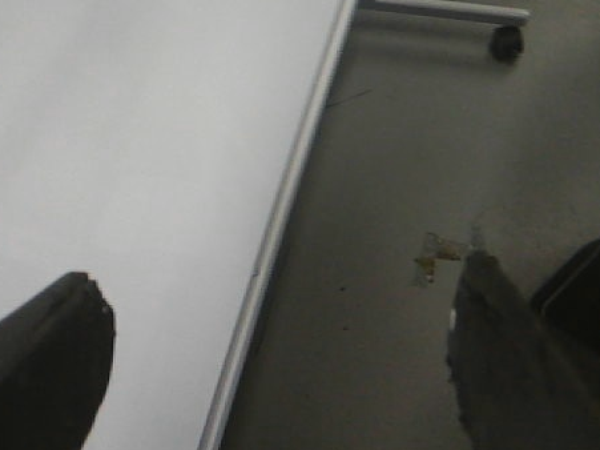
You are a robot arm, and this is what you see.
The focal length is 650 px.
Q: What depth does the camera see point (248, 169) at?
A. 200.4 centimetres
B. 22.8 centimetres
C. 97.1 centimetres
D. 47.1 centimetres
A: D
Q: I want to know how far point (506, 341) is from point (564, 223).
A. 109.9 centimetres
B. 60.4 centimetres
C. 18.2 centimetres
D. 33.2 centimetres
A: A
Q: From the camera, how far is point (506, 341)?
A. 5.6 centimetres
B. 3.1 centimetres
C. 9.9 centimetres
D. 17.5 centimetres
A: C
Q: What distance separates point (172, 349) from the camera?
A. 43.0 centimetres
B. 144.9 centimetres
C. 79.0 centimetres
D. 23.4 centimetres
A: A
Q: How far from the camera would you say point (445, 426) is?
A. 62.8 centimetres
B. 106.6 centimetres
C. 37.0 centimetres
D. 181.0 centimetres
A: B
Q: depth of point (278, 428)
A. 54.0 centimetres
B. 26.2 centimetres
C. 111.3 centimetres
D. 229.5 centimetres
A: C
